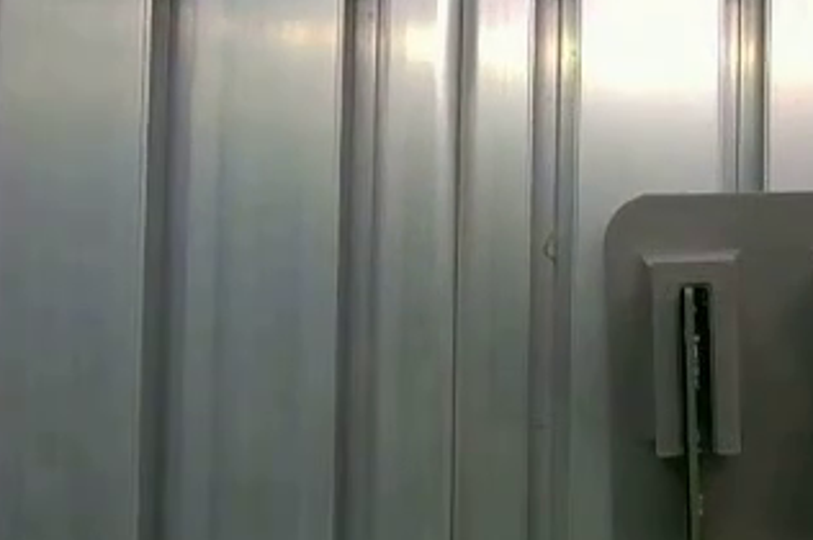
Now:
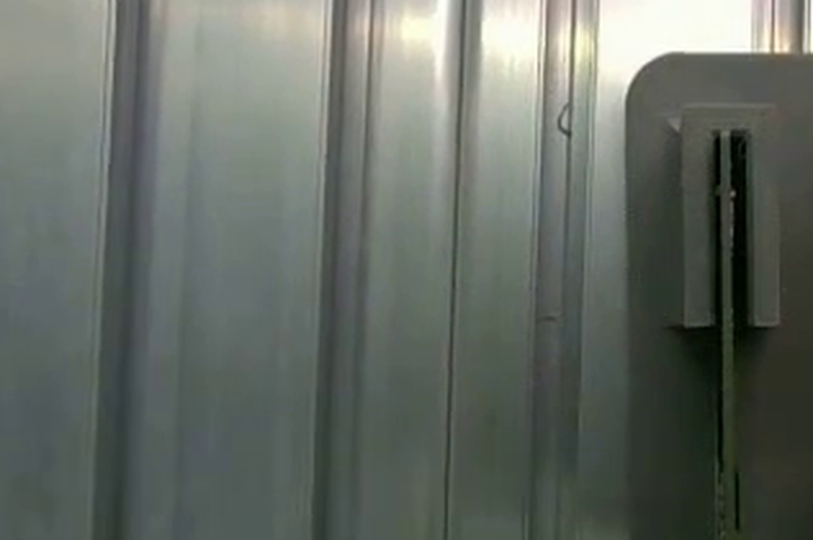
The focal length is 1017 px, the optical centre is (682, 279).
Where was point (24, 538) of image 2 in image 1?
out of view
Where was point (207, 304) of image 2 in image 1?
[233, 425]
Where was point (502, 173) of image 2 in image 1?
[497, 289]
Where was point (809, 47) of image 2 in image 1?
[769, 178]
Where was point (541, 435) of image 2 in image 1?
[534, 536]
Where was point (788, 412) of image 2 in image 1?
[753, 515]
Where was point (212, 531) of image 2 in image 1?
out of view
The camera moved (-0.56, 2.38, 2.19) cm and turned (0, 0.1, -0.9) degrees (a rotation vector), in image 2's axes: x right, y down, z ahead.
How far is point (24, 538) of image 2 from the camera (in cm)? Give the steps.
Same point in image 1: out of view, so can't triangulate
Depth ~ 18.1 cm
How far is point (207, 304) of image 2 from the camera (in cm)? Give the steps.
Same point in image 1: (233, 425)
Lens distortion: small
Without the rotation = (233, 425) rotated by (0, -0.1, 0.9) degrees = (229, 418)
Parallax in y = 418 - 304 = 114 px
Pixels from centre = 418 - 279 = 139 px
Depth = (focal length * move down - pixels from centre * move ahead) / parallax = (1017 * 2.38 - 139 * 2.19) / 114 = (2420.46 - 304.41) / 114 = 2116.05 / 114 = 18.6 cm
